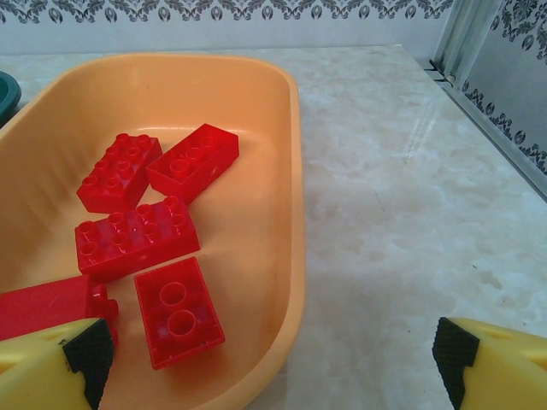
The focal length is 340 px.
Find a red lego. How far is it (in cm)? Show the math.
Pixel: (183, 328)
Edge pixels: (144, 323), (209, 299)
Span in pixels = √((209 − 144)² + (323 − 299)²) = 69 px
Physical span ≈ 3.2 cm
Depth = focal length × physical span / span in pixels = 340 × 3.2 / 69 = 15.8 cm
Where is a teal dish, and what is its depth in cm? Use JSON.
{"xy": [10, 90], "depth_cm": 21.4}
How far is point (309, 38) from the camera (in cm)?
42.7
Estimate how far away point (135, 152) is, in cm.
23.7
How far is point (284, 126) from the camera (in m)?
0.23
